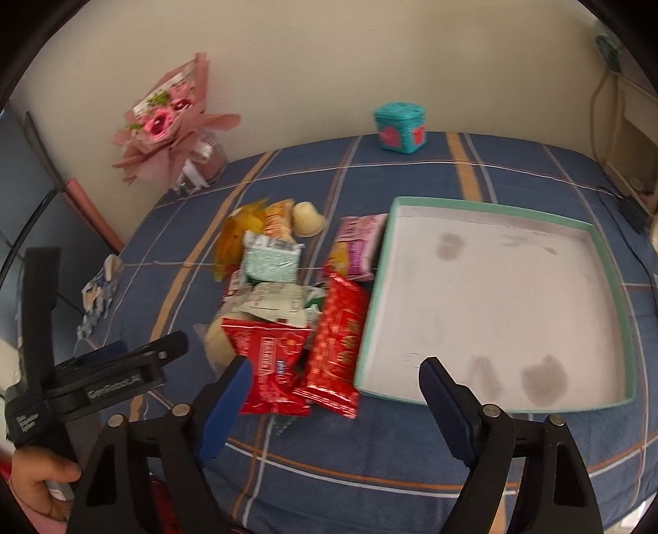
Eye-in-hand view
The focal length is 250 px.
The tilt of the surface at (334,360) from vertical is 44 deg.
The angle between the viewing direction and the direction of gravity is 42 deg.
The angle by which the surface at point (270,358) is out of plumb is 58 deg.
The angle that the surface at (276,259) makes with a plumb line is 38 deg.
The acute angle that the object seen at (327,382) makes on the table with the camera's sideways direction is 74 deg.
